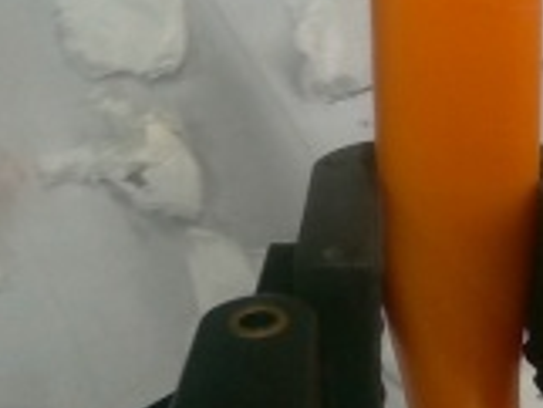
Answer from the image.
[INFO] farthest of the spot at pixel column 359, row 318 and the spot at pixel column 217, row 244: The spot at pixel column 217, row 244
[INFO] estimated 3D distance, the brush handle at pixel column 456, row 48 to the spot at pixel column 359, row 318: 34 millimetres
[INFO] lens-to-spot at pixel column 268, row 146 distance: 254 millimetres
[INFO] viewer distance to the spot at pixel column 193, row 244: 237 millimetres
[INFO] the spot at pixel column 217, row 244 to the spot at pixel column 436, row 254 dist: 148 millimetres
[INFO] the brush handle at pixel column 456, row 48 camera distance: 85 millimetres
